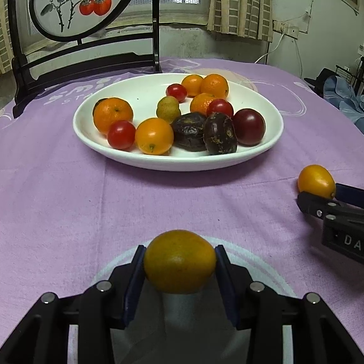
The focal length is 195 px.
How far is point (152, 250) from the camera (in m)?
0.099
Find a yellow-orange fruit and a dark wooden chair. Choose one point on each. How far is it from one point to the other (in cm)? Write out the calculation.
Yellow-orange fruit: at (179, 260), depth ≈ 9.2 cm
Dark wooden chair: at (78, 63), depth ≈ 31.7 cm
Gap across the image ≈ 41.3 cm
Depth gap = 31.7 − 9.2 = 22.5 cm
Total distance = √(gap across the image² + depth gap²) = √(41.3² + 22.5²) = 47.0 cm
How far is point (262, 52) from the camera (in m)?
0.794
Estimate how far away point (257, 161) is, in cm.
19.4
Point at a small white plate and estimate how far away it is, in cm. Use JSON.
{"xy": [132, 97], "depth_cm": 27.2}
